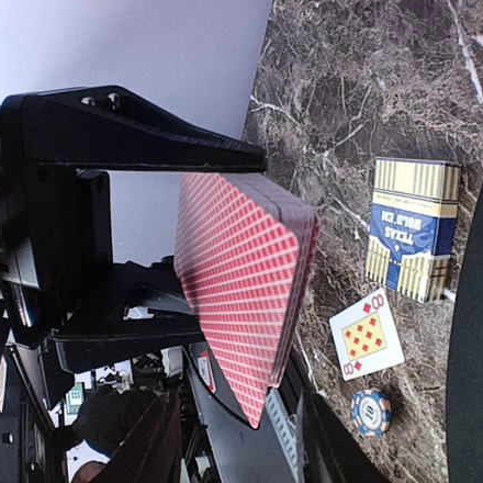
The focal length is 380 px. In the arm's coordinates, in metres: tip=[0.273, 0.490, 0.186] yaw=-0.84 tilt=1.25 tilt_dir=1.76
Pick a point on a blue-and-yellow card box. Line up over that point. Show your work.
Blue-and-yellow card box: pixel (415, 192)
Where the gripper would land: (239, 411)
Error right in the image: about -0.076 m, after correcting for the viewing angle (in raw pixels, the point is right of the landing spot)
Error up in the image: about 0.077 m
Image right, in the arm's axes = (cos(yaw), sin(yaw)) = (cos(-0.84), sin(-0.84)) = (0.667, -0.745)
Image up, in the arm's axes = (-sin(yaw), cos(yaw)) = (0.745, 0.667)
Move = error right * image right + error up * image up = -0.076 * (0.667, -0.745) + 0.077 * (0.745, 0.667) = (0.007, 0.108) m
New position = tip + move = (0.273, 0.490) + (0.007, 0.108) = (0.280, 0.598) m
Distance to move = sqrt(0.007^2 + 0.108^2) = 0.108 m
Already lined up (within 0.02 m)? 0.108 >= 0.02, so no
